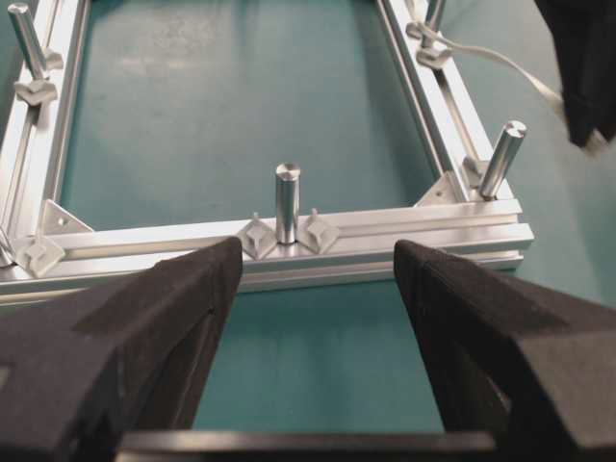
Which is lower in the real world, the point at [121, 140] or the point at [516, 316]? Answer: point at [121, 140]
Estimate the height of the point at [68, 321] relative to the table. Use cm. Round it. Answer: 23
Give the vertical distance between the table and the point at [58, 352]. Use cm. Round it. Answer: 24
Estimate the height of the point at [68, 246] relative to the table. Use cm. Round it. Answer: 3
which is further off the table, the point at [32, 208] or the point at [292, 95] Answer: point at [32, 208]
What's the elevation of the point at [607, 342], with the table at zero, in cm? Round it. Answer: 24
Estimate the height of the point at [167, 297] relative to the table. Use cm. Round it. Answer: 22
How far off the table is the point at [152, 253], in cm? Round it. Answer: 2
